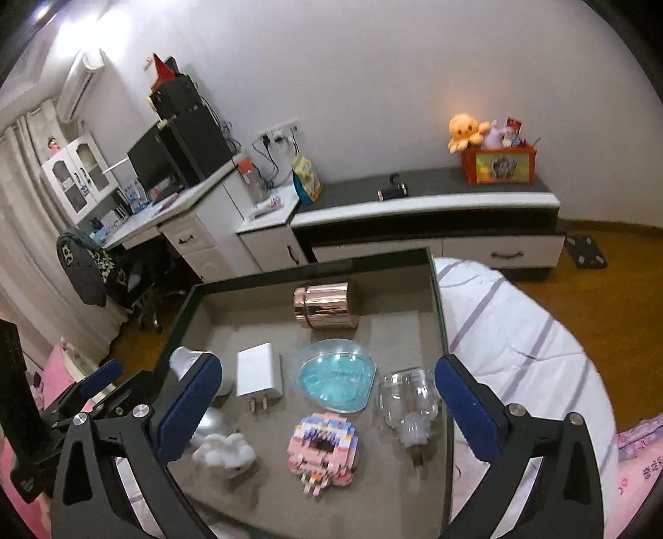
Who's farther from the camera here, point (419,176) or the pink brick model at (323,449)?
Point (419,176), it's more distant.
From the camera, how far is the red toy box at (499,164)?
Somewhere near 773 millimeters.
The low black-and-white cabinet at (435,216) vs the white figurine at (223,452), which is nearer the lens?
The white figurine is the nearer one.
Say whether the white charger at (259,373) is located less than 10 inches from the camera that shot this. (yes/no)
yes
